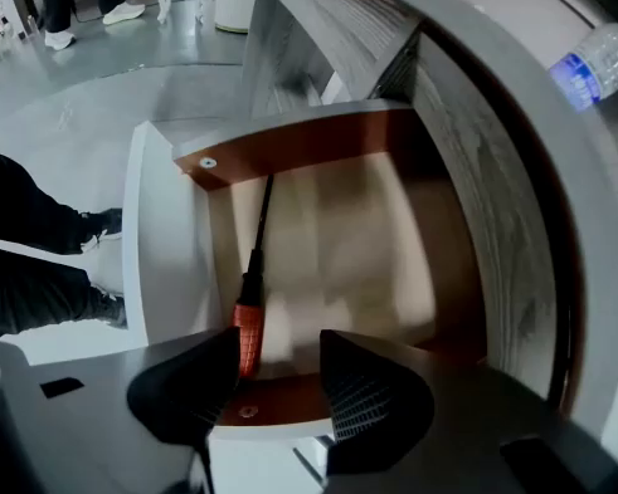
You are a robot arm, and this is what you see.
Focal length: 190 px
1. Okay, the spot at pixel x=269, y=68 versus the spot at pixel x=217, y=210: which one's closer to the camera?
the spot at pixel x=217, y=210
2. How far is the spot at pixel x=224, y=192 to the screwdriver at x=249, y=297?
~8.5 centimeters
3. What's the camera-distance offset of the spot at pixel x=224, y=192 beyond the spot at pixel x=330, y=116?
~4.1 centimeters
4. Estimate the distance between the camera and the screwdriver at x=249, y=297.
~12.9 centimeters
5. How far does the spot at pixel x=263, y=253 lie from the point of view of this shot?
~13.8 centimeters
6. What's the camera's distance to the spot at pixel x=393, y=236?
~14.5 centimeters
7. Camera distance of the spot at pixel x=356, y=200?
~14.5 centimeters
